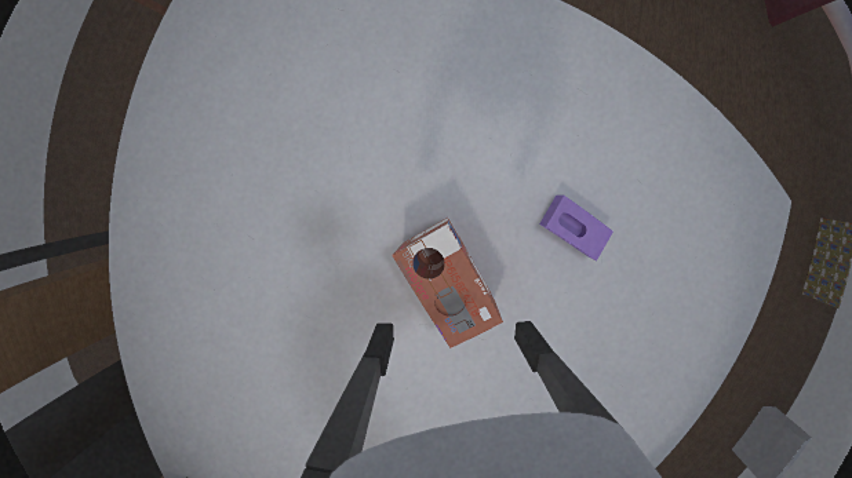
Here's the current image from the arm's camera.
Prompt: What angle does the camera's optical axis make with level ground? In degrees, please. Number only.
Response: 79

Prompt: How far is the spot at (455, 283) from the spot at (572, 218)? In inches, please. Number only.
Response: 5

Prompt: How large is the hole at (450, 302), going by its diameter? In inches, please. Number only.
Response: 1

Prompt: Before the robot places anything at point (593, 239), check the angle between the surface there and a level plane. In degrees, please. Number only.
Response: 1

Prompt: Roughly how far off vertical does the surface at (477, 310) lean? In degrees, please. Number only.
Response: 90

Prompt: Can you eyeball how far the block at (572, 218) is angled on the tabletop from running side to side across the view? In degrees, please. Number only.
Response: 30

